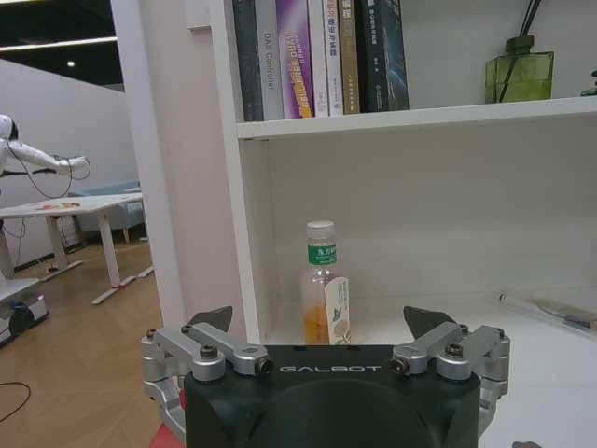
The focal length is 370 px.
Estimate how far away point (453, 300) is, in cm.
70.9
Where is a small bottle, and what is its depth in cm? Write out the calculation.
Position in the image: (324, 289)
Edges: (302, 283), (347, 282)
Apparent span = √((347 - 302)² + (283 - 282)²) = 45 px
Real span ≈ 6.6 cm
Distance from the camera = focal length × real span / apparent span = 370 × 6.6 / 45 = 54.3 cm
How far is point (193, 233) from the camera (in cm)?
75.4
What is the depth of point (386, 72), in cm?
48.8
